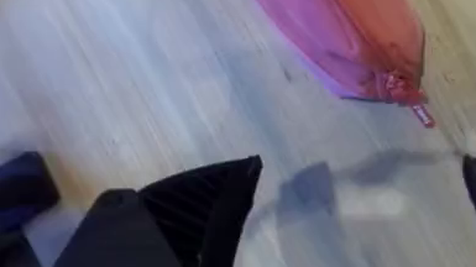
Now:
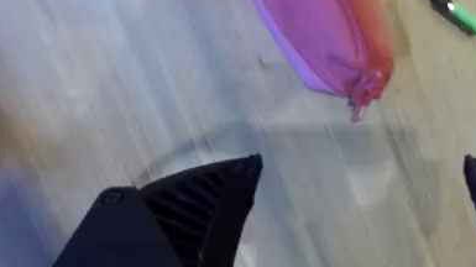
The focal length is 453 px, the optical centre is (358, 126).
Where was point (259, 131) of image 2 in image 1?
[297, 154]
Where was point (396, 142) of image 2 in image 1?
[456, 142]
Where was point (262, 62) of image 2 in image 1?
[288, 74]
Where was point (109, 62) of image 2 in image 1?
[143, 101]
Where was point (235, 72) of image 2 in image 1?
[261, 90]
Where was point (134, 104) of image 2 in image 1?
[170, 140]
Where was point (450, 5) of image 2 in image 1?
out of view
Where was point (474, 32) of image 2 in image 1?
out of view
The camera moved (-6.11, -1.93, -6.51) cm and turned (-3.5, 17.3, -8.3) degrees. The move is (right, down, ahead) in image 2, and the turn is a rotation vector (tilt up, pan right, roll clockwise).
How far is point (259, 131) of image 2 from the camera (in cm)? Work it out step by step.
Match in image 1: (297, 154)
Lens distortion: small
Without the rotation = (297, 154) rotated by (3.5, -17.3, 8.3) degrees = (146, 107)
Shift in x = 146 - 259 = -113 px
Pixels from centre = 146 - 358 = -212 px
Depth = (focal length * move right - pixels from centre * move ahead) / shift = (453 * (-6.11) - (-212) * (-6.51)) / (-113) = (-2767.83 - 1380.12) / (-113) = -4147.95 / (-113) = 36.7 cm
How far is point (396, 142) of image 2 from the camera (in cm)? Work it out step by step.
Match in image 1: (456, 142)
Lens distortion: small
Without the rotation = (456, 142) rotated by (3.5, -17.3, 8.3) degrees = (317, 118)
Shift in x = 317 - 396 = -79 px
Pixels from centre = 317 - 358 = -41 px
Depth = (focal length * move right - pixels from centre * move ahead) / shift = (453 * (-6.11) - (-41) * (-6.51)) / (-79) = (-2767.83 - 266.91) / (-79) = -3034.74 / (-79) = 38.4 cm
